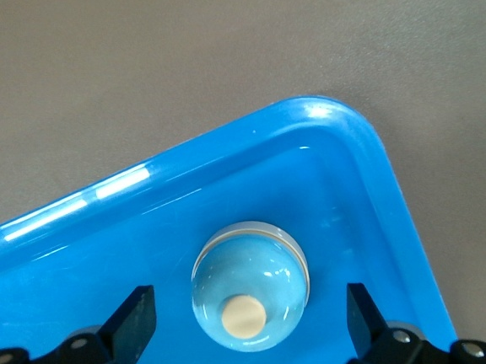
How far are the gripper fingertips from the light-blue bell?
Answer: approx 1.9cm
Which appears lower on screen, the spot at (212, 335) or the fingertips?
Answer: The spot at (212, 335) is lower in the photo.
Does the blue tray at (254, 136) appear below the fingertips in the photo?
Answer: No.
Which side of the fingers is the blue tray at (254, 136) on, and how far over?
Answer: Should be 0.3cm to the right.
